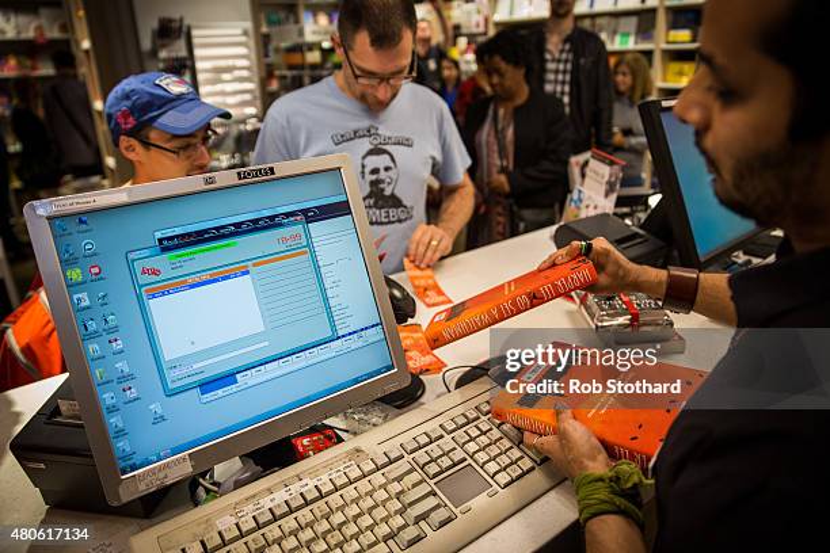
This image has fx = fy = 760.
| est. distance the orange book at pixel (x=602, y=400) to the receipt printer at pixel (x=68, y=461) | 23.4 inches |
| physical length of the eyeglasses at pixel (x=185, y=149) | 5.8 inches |
| larger camera distance the blue baseball cap at pixel (x=157, y=106) or the receipt printer at pixel (x=68, y=461) | The blue baseball cap |
| the computer monitor at pixel (x=214, y=315) measured width | 13.5 inches |
